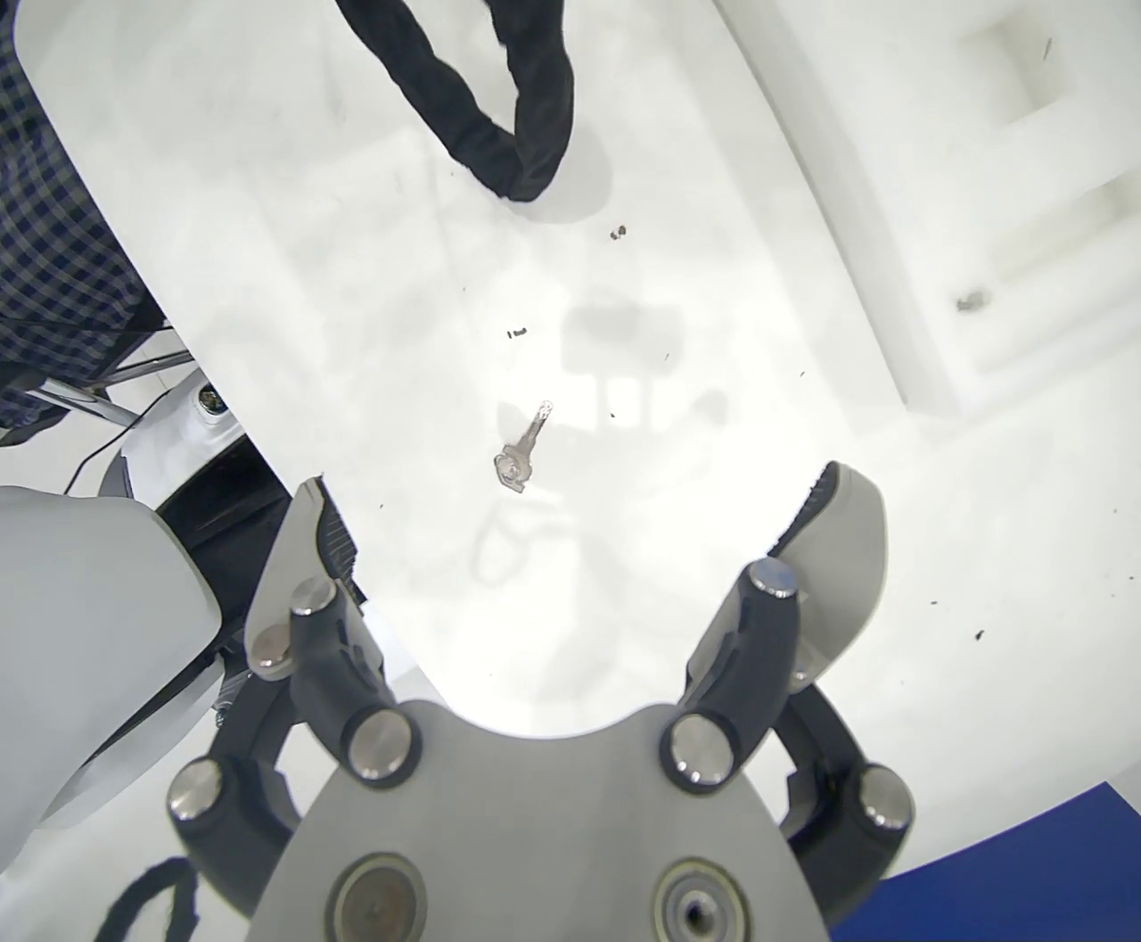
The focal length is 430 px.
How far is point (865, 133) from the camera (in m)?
0.18
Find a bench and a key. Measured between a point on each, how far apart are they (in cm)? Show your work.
Bench: at (357, 224), depth ≈ 26.6 cm
Key: at (520, 450), depth ≈ 28.1 cm
Offset across the image ≈ 17.5 cm
Depth offset = 28.1 - 26.6 = 1.5 cm
Total distance = √(offset across the image² + depth offset²) = √(17.5² + 1.5²) = 17.6 cm
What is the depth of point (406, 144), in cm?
25.0
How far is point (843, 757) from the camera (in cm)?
7.1
